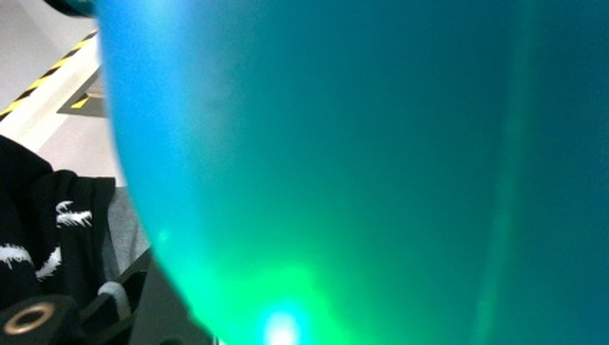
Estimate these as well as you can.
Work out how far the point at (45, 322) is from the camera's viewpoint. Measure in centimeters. ~5.5 cm
